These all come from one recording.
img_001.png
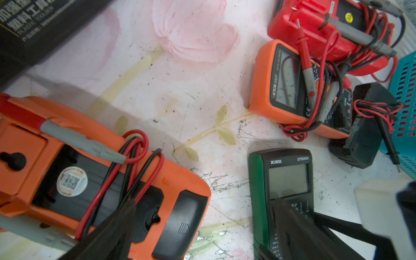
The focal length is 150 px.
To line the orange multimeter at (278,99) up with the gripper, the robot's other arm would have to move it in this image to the left.
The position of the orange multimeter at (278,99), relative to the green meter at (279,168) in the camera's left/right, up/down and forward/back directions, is 1.1 centimetres to the left, 7.6 centimetres up and 1.9 centimetres back.
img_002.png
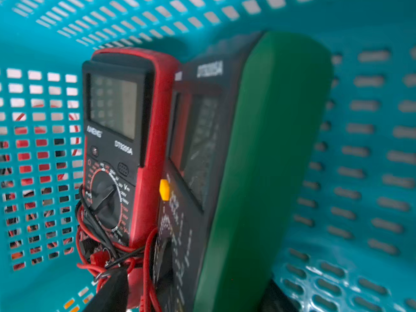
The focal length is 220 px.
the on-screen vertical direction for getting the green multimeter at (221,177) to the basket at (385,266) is down
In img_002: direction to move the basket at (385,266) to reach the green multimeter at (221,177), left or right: left
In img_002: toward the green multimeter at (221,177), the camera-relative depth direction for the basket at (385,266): closer
